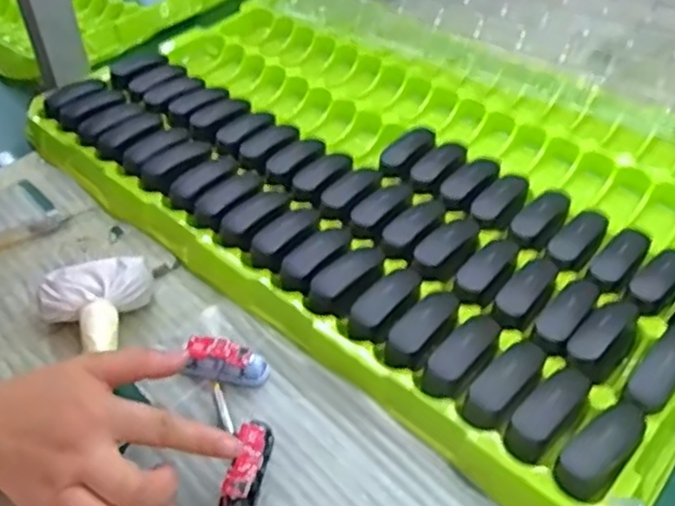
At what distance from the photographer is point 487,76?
0.68 meters

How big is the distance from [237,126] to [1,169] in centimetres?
22.0

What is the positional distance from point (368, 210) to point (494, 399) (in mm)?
183

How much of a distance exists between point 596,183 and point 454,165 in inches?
4.81

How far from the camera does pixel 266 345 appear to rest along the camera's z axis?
1.495 ft

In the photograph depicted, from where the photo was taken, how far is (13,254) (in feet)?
1.72

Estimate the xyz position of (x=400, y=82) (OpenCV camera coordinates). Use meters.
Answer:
(0.062, -0.171, 0.682)

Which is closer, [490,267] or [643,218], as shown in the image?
[490,267]

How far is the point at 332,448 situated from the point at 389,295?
4.11 inches

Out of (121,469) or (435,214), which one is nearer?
(121,469)

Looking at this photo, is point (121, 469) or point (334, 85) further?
point (334, 85)

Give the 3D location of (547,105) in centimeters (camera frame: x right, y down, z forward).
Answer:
(20.0, -14.2, 66.5)

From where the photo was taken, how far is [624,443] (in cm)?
39.2

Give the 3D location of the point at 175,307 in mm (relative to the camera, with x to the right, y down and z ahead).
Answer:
(-118, 40, 492)

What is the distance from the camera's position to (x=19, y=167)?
1.978ft

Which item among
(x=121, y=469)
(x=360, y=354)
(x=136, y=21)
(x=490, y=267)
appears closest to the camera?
(x=121, y=469)

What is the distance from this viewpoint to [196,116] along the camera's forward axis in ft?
2.00

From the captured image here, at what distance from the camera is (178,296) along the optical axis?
0.50 m

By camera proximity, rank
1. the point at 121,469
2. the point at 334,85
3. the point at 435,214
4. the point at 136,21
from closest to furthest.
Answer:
the point at 121,469 < the point at 435,214 < the point at 334,85 < the point at 136,21

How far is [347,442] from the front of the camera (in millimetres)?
423

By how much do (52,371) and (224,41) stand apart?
1.485 ft

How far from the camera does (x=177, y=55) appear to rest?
719 mm

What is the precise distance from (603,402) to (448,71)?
38.6 centimetres
